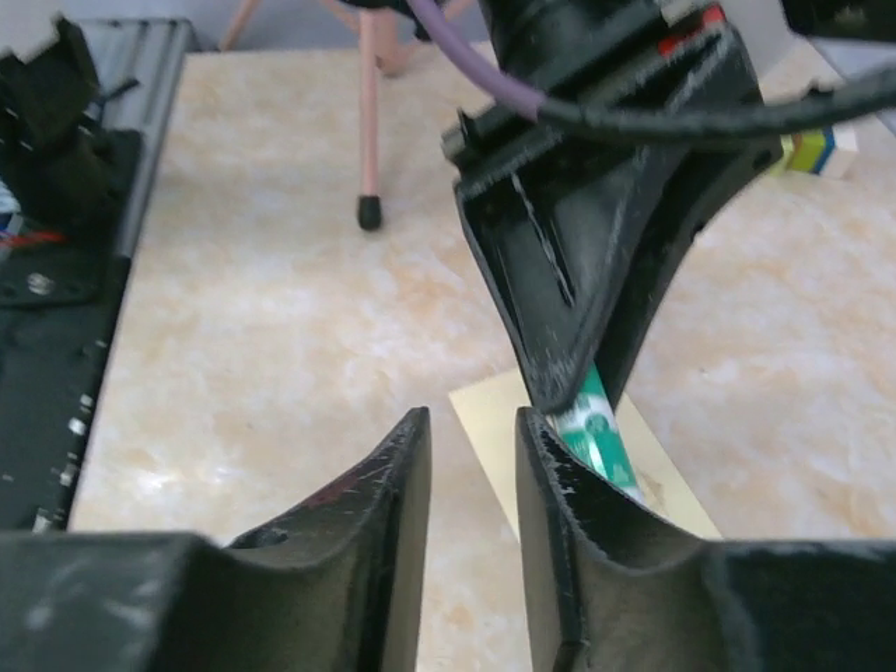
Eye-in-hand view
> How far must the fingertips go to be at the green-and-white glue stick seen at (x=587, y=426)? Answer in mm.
I'd put it at 49 mm.
